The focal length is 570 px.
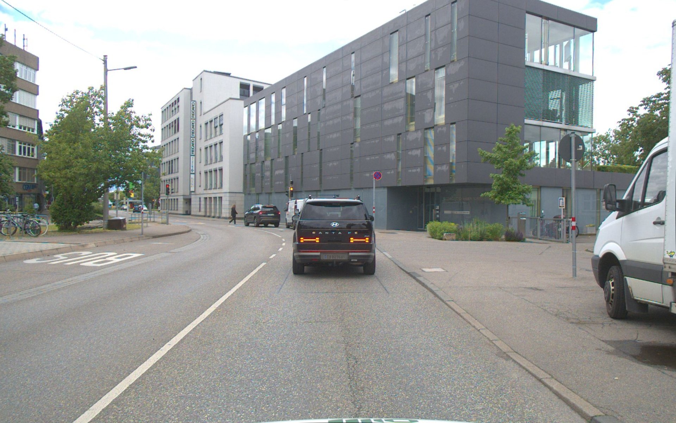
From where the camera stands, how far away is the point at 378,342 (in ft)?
21.4

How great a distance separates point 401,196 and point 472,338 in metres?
32.0

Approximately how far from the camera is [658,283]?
671 centimetres

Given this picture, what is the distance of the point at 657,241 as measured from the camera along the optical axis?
22.1 ft

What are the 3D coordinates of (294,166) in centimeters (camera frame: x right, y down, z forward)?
(-449, -362, 5243)

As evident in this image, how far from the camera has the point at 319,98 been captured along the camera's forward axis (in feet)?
156

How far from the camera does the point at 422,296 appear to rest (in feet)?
32.0

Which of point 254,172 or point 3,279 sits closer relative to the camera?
point 3,279

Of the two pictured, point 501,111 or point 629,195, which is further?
point 501,111

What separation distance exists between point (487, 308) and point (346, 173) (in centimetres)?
3495

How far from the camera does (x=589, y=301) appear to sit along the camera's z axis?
8802 mm

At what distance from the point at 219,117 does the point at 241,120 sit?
553 centimetres

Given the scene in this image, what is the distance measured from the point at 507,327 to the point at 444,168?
25617 millimetres

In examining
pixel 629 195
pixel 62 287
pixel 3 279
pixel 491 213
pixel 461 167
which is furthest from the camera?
pixel 491 213

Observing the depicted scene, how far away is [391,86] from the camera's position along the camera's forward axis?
123ft

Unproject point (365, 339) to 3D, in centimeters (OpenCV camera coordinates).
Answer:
(26, 147, 665)

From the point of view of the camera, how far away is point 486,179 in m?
31.2

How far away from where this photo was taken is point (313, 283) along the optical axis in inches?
453

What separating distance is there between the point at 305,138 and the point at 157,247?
1157 inches

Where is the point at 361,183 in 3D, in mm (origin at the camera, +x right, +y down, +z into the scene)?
(1302, -1713, 41053)

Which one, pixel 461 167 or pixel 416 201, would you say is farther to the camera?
pixel 416 201

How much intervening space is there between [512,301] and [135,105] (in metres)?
25.3

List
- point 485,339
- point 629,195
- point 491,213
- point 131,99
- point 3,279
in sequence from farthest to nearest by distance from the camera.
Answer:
1. point 491,213
2. point 131,99
3. point 3,279
4. point 629,195
5. point 485,339
